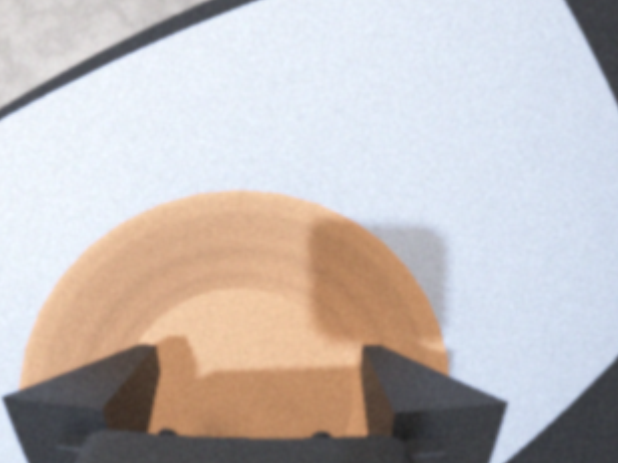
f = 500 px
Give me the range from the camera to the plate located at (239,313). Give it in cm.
roughly 20.0 centimetres
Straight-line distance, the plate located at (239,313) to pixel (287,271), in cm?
roughly 2.6 centimetres
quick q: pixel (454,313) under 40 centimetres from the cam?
yes
